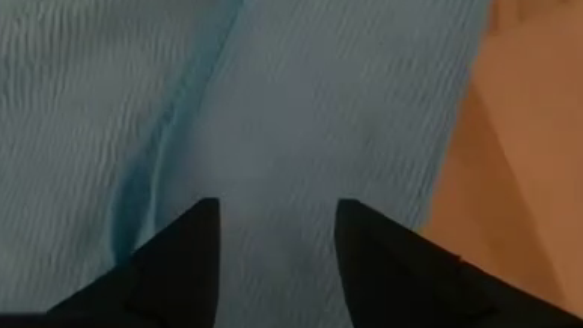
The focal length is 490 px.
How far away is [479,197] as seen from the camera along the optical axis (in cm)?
13.0

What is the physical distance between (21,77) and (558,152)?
0.463 ft

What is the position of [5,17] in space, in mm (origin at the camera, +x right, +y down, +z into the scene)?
(-76, -39, 120)

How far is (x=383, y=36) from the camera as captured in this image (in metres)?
0.130

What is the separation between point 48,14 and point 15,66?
0.016m

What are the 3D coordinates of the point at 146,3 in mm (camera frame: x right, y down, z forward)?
(-39, -43, 125)

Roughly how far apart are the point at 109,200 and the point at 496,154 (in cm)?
10.0

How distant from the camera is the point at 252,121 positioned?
125 millimetres

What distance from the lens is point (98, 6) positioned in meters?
0.122

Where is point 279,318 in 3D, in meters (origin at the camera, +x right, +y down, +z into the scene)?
(-0.003, 0.038, 0.123)

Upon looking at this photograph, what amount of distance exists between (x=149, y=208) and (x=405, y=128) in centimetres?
6.9

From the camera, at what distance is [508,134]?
0.434ft

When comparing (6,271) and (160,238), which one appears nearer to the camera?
(160,238)

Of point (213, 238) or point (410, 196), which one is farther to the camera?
point (410, 196)

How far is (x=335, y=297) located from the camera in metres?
0.124

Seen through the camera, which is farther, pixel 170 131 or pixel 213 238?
pixel 170 131

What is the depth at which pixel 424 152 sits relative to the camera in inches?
5.10

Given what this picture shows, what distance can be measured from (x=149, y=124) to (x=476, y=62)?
0.087 meters

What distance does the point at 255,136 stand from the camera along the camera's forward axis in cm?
12.5

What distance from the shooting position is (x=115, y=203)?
12.0 cm
